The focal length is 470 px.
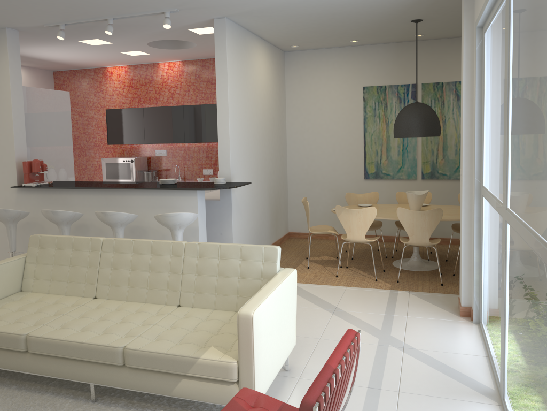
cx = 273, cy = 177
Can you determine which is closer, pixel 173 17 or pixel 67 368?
pixel 67 368

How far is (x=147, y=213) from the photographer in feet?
18.1

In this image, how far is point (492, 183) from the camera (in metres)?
3.60

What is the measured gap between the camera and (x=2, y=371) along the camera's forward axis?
143 inches

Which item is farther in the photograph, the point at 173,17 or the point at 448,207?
the point at 448,207

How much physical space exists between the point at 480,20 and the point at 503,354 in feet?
8.44

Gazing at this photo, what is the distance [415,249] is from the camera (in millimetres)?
6315

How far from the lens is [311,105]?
795cm

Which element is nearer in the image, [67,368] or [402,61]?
[67,368]

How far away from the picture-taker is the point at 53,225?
19.5ft

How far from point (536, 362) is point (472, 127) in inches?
103

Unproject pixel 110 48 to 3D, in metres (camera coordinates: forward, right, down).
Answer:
(7.38, -2.55, -2.01)

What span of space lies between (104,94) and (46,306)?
6.19 metres

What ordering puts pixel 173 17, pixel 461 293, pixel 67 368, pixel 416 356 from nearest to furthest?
pixel 67 368
pixel 416 356
pixel 461 293
pixel 173 17

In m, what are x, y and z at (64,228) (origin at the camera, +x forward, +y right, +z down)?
(5.39, -2.39, 0.58)

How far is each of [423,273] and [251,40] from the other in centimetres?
381

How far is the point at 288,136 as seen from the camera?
8.13m

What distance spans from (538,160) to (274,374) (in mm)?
2053

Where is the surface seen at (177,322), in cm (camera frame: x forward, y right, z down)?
(337, -69, 104)

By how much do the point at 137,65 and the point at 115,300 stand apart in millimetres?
6068

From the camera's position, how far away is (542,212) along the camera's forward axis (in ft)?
6.70

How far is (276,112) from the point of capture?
7.60 meters

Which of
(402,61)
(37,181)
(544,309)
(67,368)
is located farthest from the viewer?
(402,61)
